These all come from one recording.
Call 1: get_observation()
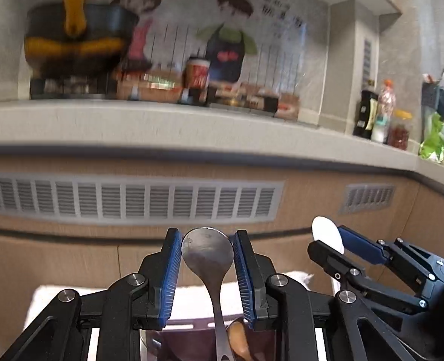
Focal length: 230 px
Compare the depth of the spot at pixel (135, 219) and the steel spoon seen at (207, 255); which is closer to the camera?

The steel spoon seen at (207, 255)

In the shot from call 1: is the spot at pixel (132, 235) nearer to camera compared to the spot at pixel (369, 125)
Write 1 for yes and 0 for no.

1

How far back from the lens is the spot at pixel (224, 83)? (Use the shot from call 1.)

87.7 cm

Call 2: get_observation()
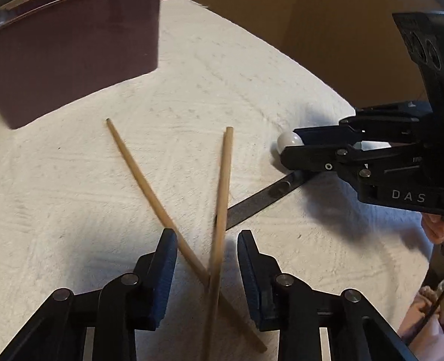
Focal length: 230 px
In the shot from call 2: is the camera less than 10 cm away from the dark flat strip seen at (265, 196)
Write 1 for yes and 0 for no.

0

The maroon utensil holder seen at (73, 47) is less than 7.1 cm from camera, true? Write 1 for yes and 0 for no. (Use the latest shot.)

0

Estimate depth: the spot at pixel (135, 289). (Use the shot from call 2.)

7.2 cm

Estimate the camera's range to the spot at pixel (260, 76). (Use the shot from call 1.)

91.4 cm

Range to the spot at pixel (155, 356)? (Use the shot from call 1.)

18.6 cm

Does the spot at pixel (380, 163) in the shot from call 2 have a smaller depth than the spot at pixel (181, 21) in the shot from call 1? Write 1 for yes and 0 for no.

1

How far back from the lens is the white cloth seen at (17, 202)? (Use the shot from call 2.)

12.8 cm

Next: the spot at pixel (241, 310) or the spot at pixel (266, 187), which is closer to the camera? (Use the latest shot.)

The spot at pixel (241, 310)

